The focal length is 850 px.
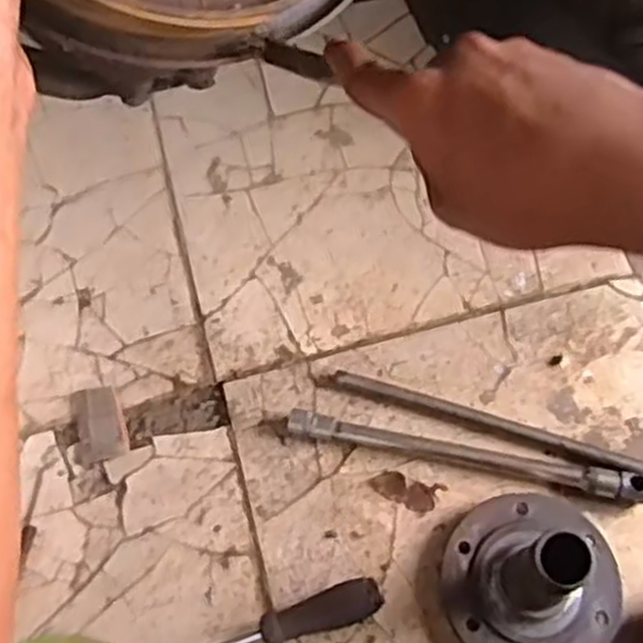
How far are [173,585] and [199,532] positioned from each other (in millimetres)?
45

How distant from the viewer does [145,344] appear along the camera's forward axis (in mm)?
771

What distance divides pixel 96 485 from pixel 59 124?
38.6 centimetres

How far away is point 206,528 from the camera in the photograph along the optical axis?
2.304ft

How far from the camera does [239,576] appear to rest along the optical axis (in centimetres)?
68.6

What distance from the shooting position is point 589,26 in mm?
868

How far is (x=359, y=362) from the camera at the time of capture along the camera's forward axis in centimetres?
75.7

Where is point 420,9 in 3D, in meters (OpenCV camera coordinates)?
(0.111, -0.347, 0.942)

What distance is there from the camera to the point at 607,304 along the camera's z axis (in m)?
0.772

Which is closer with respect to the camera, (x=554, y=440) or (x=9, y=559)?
(x=9, y=559)

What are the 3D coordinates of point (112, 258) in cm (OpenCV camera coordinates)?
(-19.6, -5.9, 80.6)

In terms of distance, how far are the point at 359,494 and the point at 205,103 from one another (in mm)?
431

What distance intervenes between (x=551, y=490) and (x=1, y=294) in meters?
0.517

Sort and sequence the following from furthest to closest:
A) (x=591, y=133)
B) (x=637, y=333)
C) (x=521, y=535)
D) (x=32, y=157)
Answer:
(x=32, y=157), (x=637, y=333), (x=521, y=535), (x=591, y=133)

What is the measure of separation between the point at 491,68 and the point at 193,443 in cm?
49.8

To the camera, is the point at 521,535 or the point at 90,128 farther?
the point at 90,128

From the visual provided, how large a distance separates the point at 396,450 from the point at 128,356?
25.3 cm

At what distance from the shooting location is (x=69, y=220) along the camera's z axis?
82.5 centimetres

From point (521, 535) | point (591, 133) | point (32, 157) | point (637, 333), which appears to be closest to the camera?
point (591, 133)

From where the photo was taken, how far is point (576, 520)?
67.3cm

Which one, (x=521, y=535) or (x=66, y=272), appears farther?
(x=66, y=272)

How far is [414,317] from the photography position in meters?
0.776

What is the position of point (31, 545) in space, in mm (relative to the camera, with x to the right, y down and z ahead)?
(-236, 182, 701)
